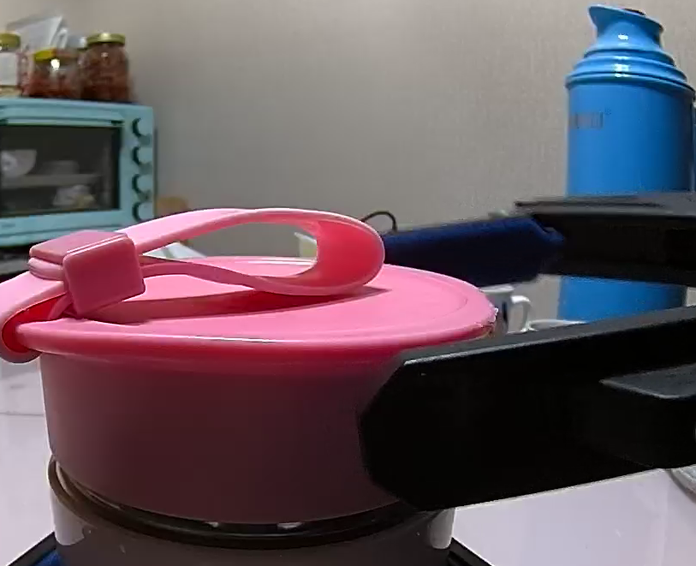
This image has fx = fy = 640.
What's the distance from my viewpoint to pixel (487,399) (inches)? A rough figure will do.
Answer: 3
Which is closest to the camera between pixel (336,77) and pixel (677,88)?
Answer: pixel (677,88)
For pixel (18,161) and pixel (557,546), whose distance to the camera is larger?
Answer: pixel (18,161)
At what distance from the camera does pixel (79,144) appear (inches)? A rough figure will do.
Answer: 48
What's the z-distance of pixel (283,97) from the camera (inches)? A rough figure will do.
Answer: 48
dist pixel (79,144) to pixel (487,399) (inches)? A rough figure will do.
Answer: 51
